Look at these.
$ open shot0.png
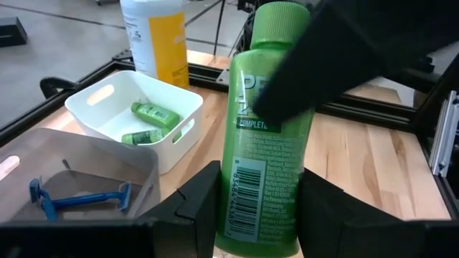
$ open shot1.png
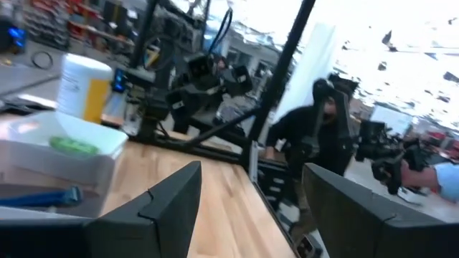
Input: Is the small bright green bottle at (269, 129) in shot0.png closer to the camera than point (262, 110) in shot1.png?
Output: Yes.
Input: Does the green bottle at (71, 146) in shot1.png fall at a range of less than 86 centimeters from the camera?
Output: Yes.
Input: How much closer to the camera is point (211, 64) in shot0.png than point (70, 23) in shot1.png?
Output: 166.7 centimeters.
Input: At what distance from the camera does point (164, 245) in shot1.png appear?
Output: 6.4 centimeters.
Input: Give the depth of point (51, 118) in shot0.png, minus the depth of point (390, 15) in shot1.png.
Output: -253.5 centimeters.
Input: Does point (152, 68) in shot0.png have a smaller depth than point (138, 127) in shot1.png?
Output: Yes.
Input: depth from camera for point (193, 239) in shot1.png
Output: 41.5 centimeters.
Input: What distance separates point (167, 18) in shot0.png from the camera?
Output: 40.1 centimeters.
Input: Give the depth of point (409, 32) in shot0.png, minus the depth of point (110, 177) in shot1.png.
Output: -35.8 centimeters.
